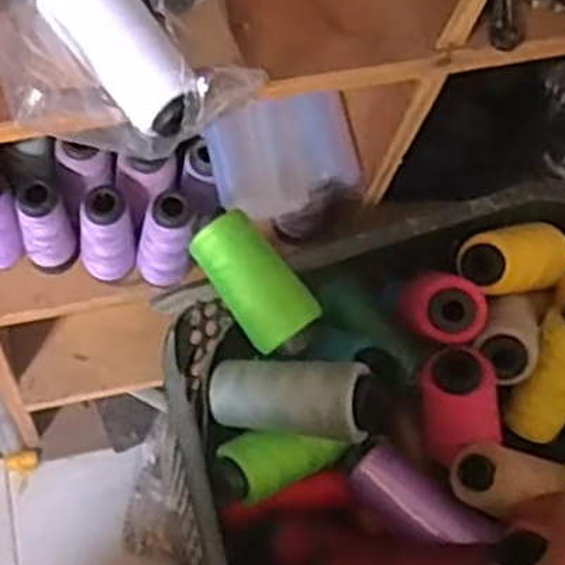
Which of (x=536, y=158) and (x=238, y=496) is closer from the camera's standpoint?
(x=238, y=496)

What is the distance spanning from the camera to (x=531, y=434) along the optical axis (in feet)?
2.230

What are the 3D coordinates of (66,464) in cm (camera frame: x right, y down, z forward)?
(-32.4, 27.4, 130.0)

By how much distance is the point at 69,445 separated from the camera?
4.247 ft

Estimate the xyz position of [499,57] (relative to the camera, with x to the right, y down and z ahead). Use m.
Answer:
(0.131, -0.138, 0.564)

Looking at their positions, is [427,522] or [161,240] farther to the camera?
[161,240]

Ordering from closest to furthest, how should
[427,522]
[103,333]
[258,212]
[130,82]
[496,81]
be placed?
[130,82]
[427,522]
[258,212]
[496,81]
[103,333]

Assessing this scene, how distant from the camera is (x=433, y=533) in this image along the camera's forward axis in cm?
60.8

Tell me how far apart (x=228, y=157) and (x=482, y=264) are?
0.198 m

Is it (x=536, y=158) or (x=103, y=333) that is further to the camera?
(x=103, y=333)

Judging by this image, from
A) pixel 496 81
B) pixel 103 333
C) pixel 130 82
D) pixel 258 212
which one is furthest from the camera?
pixel 103 333

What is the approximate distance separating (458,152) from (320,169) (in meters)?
0.151

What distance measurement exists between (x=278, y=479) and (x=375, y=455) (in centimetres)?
7.5

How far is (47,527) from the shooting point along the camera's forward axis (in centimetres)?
128.6

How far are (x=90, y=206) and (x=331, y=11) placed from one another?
0.242m

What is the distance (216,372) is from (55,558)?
31.45 inches

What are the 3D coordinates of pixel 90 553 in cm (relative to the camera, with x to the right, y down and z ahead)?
(-28.2, 39.9, 127.9)

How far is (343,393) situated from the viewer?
569 mm

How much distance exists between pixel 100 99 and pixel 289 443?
0.878ft

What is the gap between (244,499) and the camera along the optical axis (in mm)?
596

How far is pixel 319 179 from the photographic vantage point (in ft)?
2.310

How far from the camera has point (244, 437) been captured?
2.019 feet

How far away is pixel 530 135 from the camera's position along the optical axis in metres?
0.800
